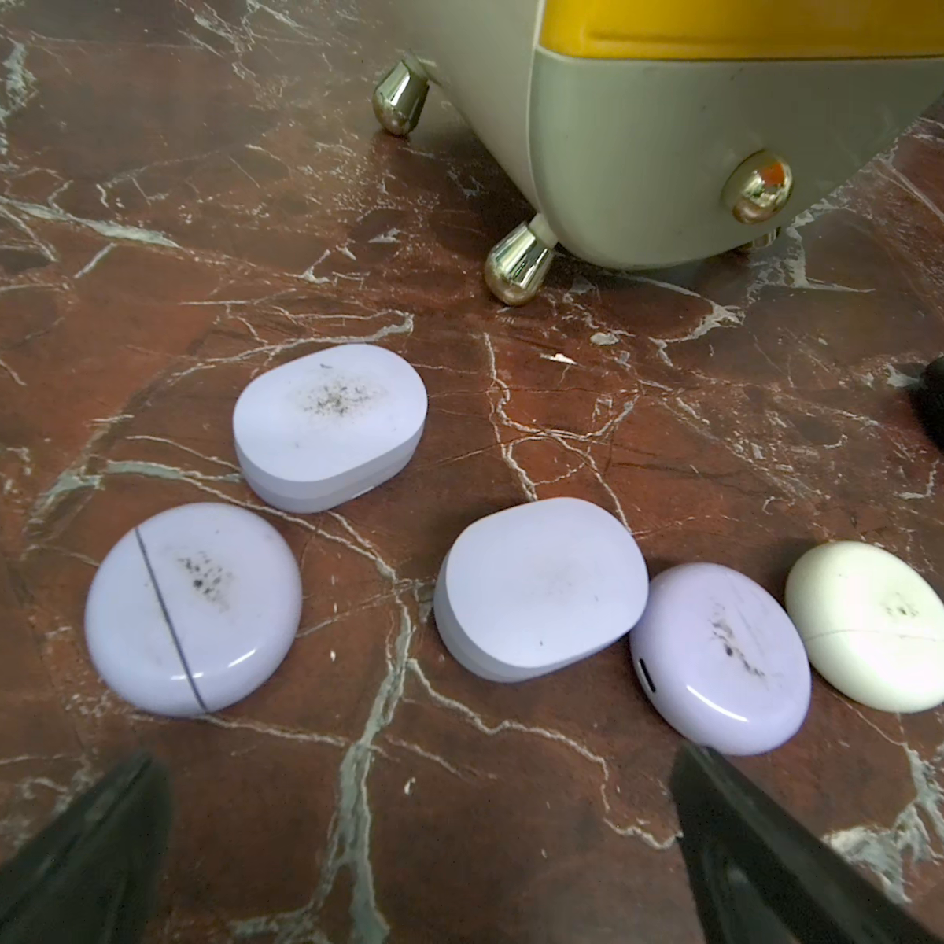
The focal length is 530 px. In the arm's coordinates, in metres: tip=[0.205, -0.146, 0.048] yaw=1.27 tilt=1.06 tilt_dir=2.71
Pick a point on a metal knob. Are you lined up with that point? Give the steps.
Metal knob: pixel (759, 188)
Going straight down, the gripper lands at: (381, 787)
Offset right in the image ~ 0.125 m
Offset up in the image ~ 0.179 m
Image right, in the arm's axes = (cos(yaw), sin(yaw)) = (cos(1.27), sin(1.27)) = (0.296, 0.955)
Image up, in the arm's axes = (-sin(yaw), cos(yaw)) = (-0.955, 0.296)
Move = offset right * image right + offset up * image up = 0.125 * (0.296, 0.955) + 0.179 * (-0.955, 0.296) = (-0.134, 0.172) m
Target = tip + move = (0.205, -0.146) + (-0.134, 0.172) = (0.071, 0.026) m
Distance to move = sqrt((-0.134)**2 + 0.172**2) = 0.218 m
Lined up (within 0.02 m)? 0.218 >= 0.02, so no
